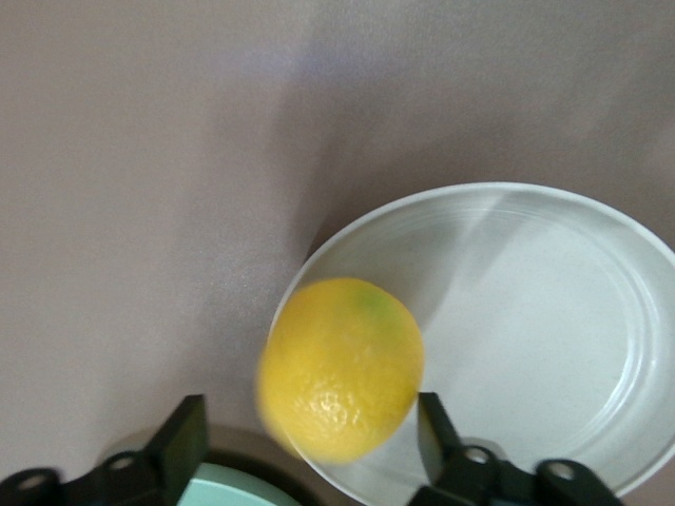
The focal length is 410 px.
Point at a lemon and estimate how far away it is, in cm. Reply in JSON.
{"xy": [341, 368], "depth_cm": 14.9}
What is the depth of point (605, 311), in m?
0.196
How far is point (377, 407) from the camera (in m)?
0.151
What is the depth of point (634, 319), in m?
0.194
